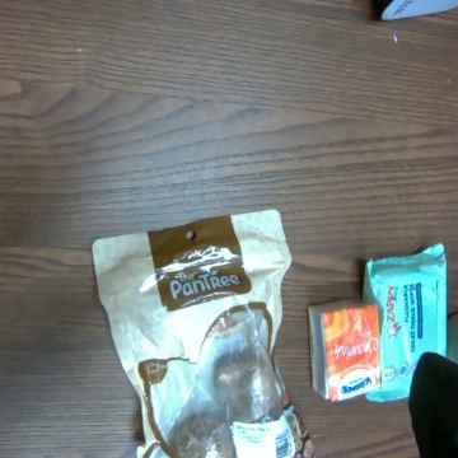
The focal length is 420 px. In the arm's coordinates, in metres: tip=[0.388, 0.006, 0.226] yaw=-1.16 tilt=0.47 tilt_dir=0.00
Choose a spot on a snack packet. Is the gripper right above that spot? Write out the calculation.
Snack packet: pixel (190, 277)
Where the gripper would land: (122, 267)
Error right in the image ≈ 0.049 m
Error up in the image ≈ -0.007 m
Image right, in the arm's axes = (cos(yaw), sin(yaw)) = (cos(-1.16), sin(-1.16)) = (0.399, -0.917)
Image up, in the arm's axes = (-sin(yaw), cos(yaw)) = (0.917, 0.399)
Move = error right × image right + error up × image up = 0.049 × (0.399, -0.917) + (-0.007) × (0.917, 0.399) = (0.013, -0.048) m
New position = tip + move = (0.388, 0.006) + (0.013, -0.048) = (0.401, -0.042) m
Length of the move = √(0.013² + (-0.048)²) = 0.050 m
Lined up (within 0.02 m)? 0.050 ≥ 0.02, so no
